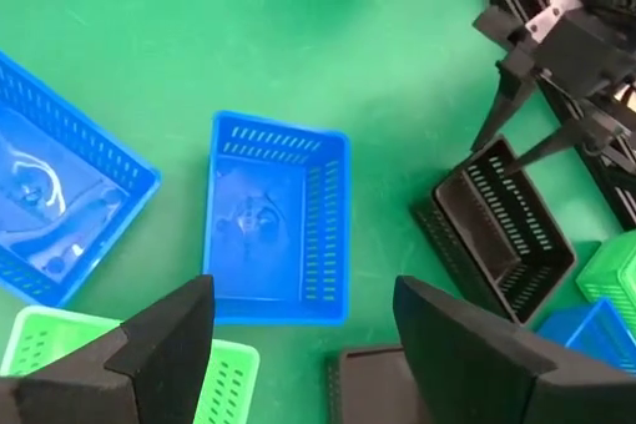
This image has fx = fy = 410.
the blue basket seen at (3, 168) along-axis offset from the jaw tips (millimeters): 188
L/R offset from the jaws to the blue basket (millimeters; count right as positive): -202
